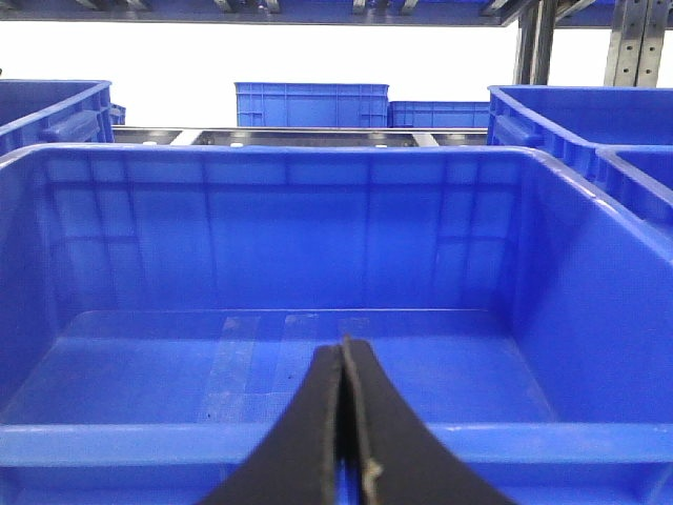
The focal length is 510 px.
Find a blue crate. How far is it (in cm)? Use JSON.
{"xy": [267, 104], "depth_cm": 125.5}
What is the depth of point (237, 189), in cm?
42.8
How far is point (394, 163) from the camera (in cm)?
41.9
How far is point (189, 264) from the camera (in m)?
0.458
